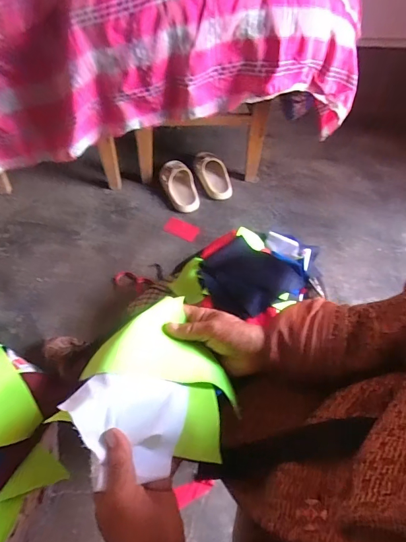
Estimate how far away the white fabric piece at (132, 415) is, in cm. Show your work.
Opposite edges: (57, 407), (188, 407)
True size parallel to the image plane ≈ 11.9 cm
Apparent size = 188 - 57 = 131 px
Focal length ≈ 370 px
Depth = focal length × true size / apparent size = 370 × 11.9 / 131 = 33.6 cm
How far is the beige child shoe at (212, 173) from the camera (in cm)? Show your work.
Opposite edges: (200, 152), (227, 199)
True size parallel to the image plane ≈ 18.2 cm
Apparent size = √((227 - 200)² + (199 - 152)²) = 54 px
Depth = focal length × true size / apparent size = 370 × 18.2 / 54 = 124.7 cm
